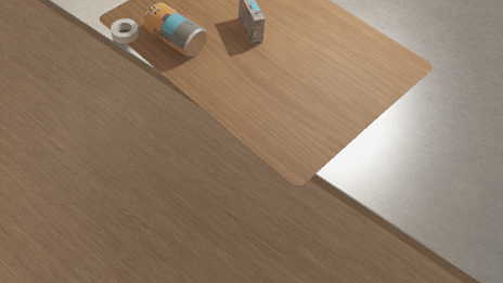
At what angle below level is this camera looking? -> 54°
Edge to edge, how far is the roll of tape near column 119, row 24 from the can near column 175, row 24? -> 17 millimetres
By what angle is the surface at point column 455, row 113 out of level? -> 0°
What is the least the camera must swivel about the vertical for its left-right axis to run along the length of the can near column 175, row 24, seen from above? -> 40°
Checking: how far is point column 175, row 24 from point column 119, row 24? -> 138 millimetres
